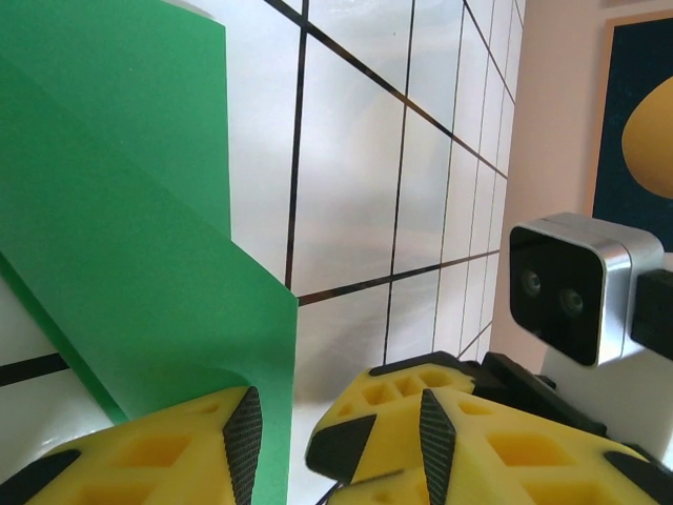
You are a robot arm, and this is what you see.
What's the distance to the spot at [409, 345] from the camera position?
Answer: around 28.3 centimeters
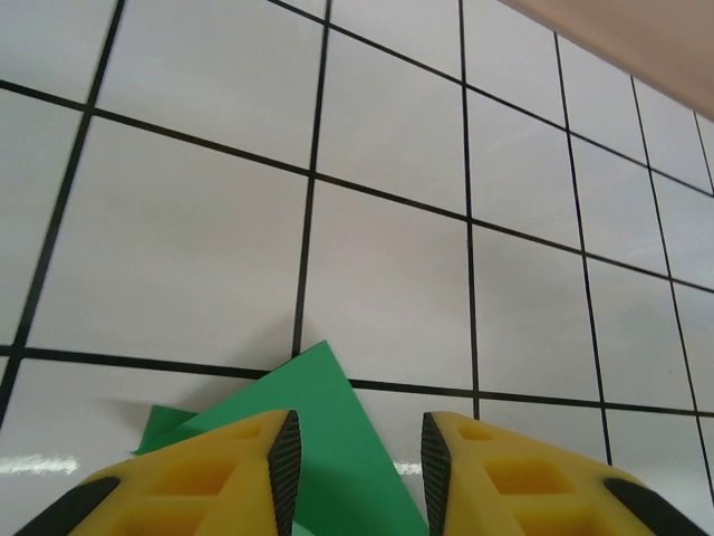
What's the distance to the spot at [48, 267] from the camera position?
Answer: around 16.1 centimeters
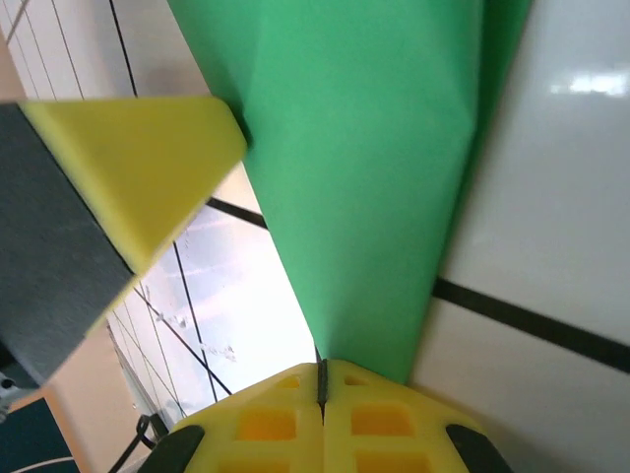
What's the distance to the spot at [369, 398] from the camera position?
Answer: around 7.1 centimeters
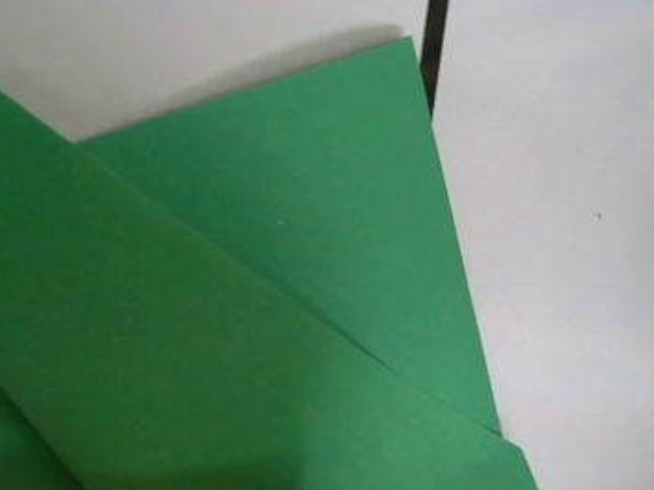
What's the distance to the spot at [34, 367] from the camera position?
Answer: around 6.9 centimeters
